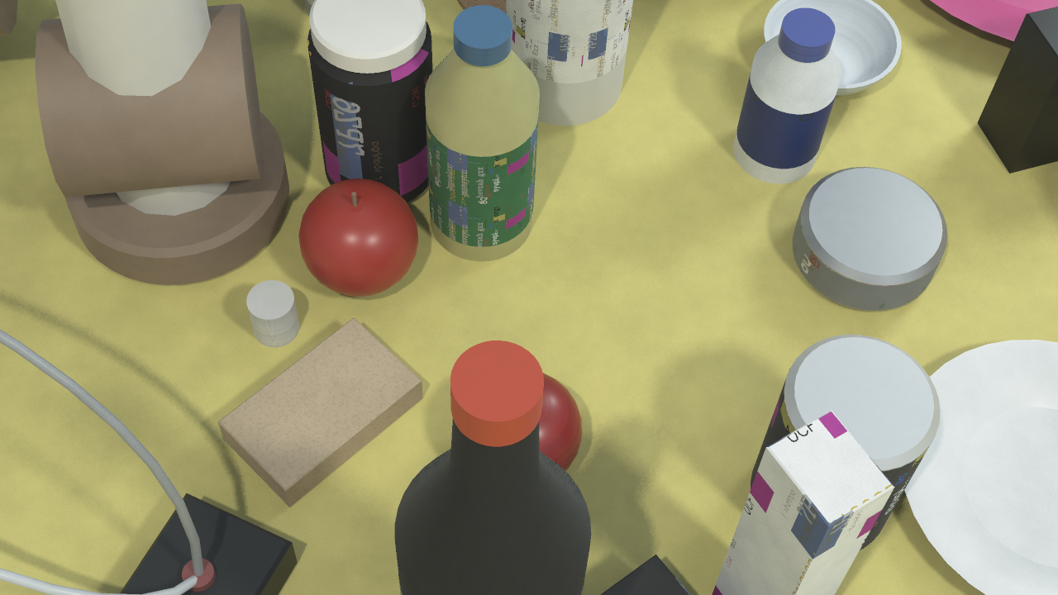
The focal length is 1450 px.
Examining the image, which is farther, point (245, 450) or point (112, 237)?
point (112, 237)

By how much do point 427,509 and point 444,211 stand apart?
12.68 inches

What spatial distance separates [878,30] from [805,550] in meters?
0.453

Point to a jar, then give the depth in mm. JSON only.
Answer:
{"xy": [372, 90], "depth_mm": 776}

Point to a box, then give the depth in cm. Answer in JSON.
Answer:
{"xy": [321, 411], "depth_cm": 77.1}

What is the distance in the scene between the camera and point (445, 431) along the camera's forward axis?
79.0 centimetres

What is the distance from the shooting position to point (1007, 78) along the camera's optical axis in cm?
87.7

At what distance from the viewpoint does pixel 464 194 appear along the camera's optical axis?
0.800 metres

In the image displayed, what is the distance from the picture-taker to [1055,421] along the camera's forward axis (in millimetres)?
801

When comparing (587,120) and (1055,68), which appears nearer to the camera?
(1055,68)

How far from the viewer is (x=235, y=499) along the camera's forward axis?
764 mm

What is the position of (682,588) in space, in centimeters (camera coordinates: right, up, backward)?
(7.5, -14.2, -70.4)

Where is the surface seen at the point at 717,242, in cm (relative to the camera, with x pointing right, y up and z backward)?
(11.3, 3.3, -86.6)

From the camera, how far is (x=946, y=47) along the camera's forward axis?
3.146 ft

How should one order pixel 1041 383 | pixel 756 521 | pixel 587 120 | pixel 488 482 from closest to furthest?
pixel 488 482
pixel 756 521
pixel 1041 383
pixel 587 120

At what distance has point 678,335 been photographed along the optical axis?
82.9cm

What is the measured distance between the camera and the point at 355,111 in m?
0.791

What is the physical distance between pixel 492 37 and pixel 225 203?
0.199 meters

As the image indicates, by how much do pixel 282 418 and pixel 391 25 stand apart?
8.54 inches
